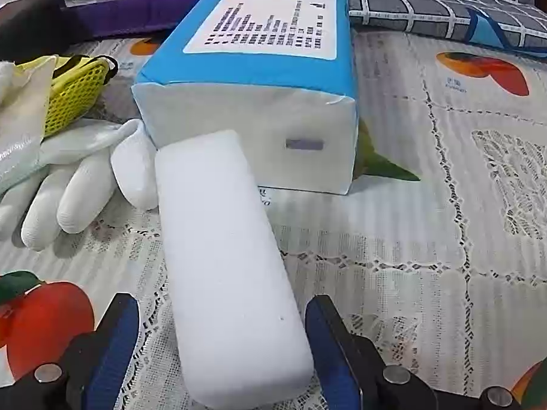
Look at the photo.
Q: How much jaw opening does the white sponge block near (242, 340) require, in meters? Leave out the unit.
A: 0.033
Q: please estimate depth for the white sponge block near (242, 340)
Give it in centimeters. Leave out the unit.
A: 9.1
